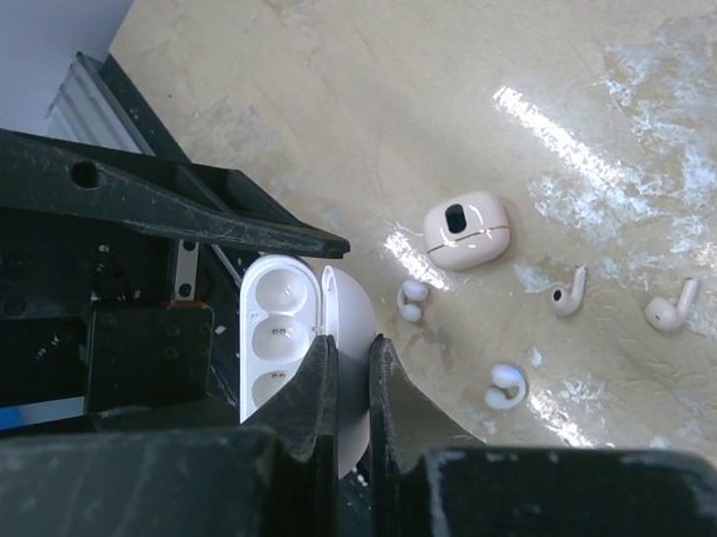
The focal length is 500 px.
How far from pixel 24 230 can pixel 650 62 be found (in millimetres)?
315

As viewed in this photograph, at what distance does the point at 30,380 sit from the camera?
0.178 metres

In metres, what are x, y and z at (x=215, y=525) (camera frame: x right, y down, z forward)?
(-0.009, 0.016, 0.030)

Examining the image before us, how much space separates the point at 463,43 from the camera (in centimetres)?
34.2

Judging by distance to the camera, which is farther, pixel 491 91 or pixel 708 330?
pixel 491 91

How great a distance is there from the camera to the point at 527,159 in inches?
12.20

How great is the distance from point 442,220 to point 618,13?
15.7 cm

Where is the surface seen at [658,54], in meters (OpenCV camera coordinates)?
(0.167, -0.119, 0.277)

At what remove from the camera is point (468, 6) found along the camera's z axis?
0.344 m

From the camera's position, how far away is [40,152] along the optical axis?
0.142m

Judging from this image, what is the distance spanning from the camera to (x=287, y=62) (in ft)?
1.412

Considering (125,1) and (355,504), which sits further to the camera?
(125,1)

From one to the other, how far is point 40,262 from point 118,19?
0.556 metres

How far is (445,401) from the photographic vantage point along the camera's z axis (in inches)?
12.65

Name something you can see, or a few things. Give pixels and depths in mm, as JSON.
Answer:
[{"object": "open lid", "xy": [354, 318], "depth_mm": 138}, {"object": "empty wells", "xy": [278, 342], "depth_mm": 150}, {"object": "closed pale pink case", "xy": [464, 229], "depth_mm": 302}]

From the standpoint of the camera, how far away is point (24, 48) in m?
0.573

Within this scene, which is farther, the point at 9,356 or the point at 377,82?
the point at 377,82

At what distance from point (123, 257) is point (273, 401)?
4.87 inches
